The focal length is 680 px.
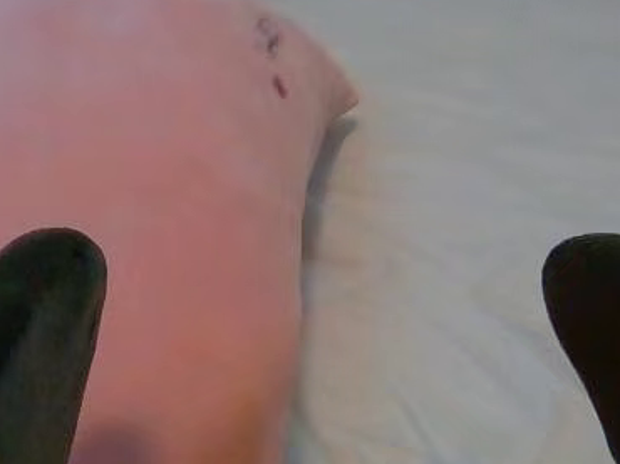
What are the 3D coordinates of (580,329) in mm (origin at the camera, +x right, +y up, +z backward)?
(38, -14, -98)

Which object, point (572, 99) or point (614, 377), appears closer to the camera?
point (614, 377)

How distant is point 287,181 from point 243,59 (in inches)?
2.34

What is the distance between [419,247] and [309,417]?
11.8cm

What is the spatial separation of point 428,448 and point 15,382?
0.208m

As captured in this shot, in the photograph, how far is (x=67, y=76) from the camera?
0.713 ft

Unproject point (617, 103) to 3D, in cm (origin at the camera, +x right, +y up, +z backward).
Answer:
(20.6, 8.7, -46.1)

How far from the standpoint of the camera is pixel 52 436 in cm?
7.9

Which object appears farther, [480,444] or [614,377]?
[480,444]

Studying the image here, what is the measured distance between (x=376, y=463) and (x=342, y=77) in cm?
22.2

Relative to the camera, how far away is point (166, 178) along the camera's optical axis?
20.4cm

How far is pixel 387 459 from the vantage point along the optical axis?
9.80 inches

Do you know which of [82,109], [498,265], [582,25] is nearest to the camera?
[82,109]

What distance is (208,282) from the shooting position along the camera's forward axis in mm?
190

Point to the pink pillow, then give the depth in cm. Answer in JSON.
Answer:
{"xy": [76, 123], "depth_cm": 20.4}

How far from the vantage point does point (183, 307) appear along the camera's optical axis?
0.584ft

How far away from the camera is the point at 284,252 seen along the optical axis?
0.231m

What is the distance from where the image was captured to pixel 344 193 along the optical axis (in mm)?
385
